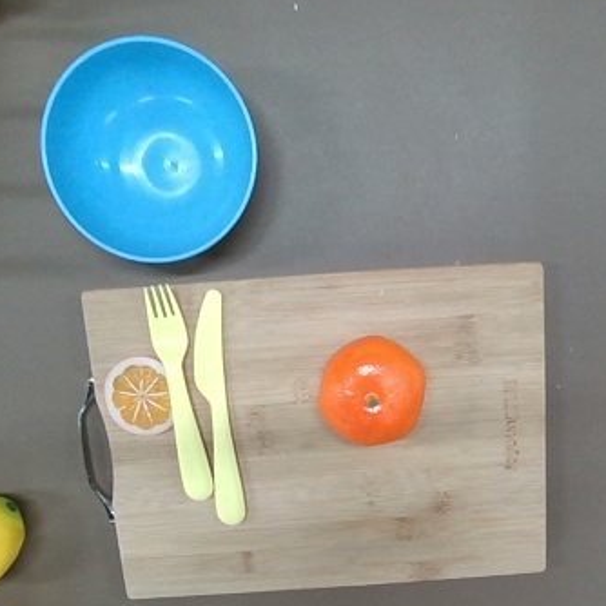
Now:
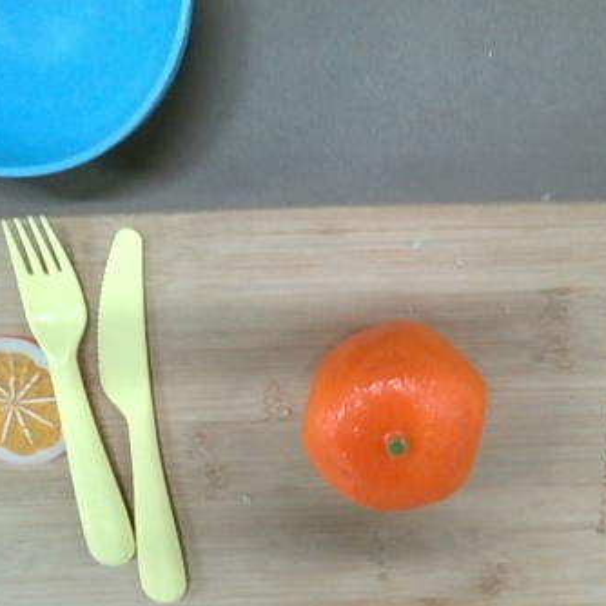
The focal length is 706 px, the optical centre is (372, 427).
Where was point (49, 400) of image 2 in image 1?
[164, 393]
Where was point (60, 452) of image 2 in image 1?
[169, 427]
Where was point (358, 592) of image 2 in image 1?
[356, 515]
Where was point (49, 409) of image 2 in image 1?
[164, 399]
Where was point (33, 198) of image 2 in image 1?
[161, 275]
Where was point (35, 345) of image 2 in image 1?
[157, 360]
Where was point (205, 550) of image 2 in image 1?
[257, 489]
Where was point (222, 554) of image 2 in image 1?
[268, 491]
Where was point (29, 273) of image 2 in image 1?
[156, 317]
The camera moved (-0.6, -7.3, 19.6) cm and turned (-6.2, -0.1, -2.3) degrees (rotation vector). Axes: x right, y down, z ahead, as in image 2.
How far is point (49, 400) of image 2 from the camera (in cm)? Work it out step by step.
Same point in image 1: (164, 393)
Lens distortion: small
Without the rotation = (164, 393) rotated by (6.2, 0.1, 2.3) degrees = (166, 307)
Parallax in x = 166 - 49 = 117 px
Pixels from centre = 166 - 372 = -206 px
Depth = (focal length × move right - pixels from centre × move ahead) / parallax = (706 × (-0.6) - (-206) × 19.6) / 117 = (-423.6 - (-4037.6)) / 117 = 3614 / 117 = 30.9 cm
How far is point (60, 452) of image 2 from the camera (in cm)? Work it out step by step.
Same point in image 1: (169, 427)
Lens distortion: small
Without the rotation = (169, 427) rotated by (6.2, 0.1, 2.3) degrees = (171, 342)
Parallax in x = 171 - 60 = 111 px
Pixels from centre = 171 - 372 = -201 px
Depth = (focal length × move right - pixels from centre × move ahead) / parallax = (706 × (-0.6) - (-201) × 19.6) / 111 = (-423.6 - (-3939.6)) / 111 = 3516 / 111 = 31.7 cm
